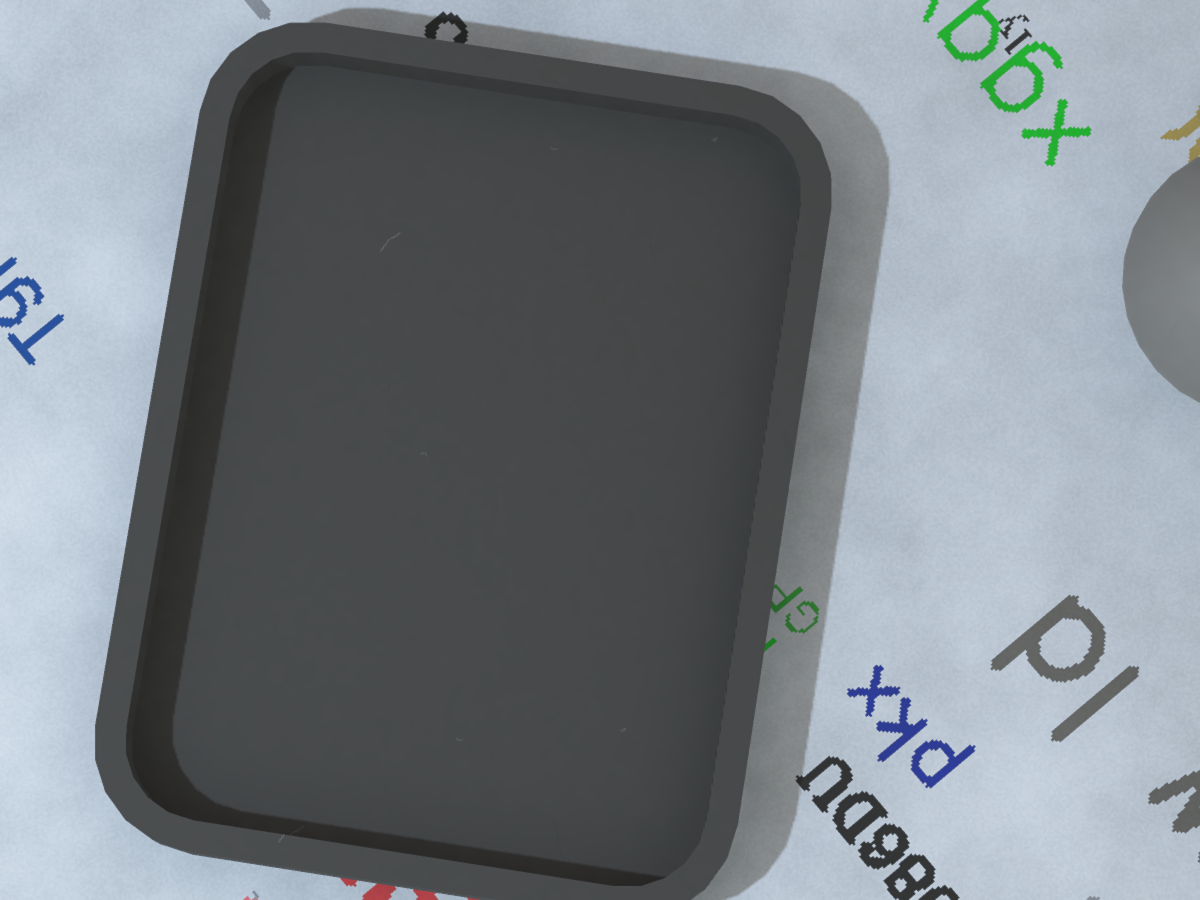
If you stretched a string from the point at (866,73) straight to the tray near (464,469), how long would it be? approximately 14.2 centimeters
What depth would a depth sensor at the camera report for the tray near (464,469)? approximately 117.3 centimeters
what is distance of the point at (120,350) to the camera approximately 118.0 centimeters
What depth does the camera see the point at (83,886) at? approximately 116.3 centimeters
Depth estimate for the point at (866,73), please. approximately 119.0 centimeters
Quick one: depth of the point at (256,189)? approximately 118.3 centimeters
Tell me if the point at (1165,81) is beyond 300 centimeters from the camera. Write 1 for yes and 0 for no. 0
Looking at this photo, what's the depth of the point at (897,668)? approximately 117.0 centimeters
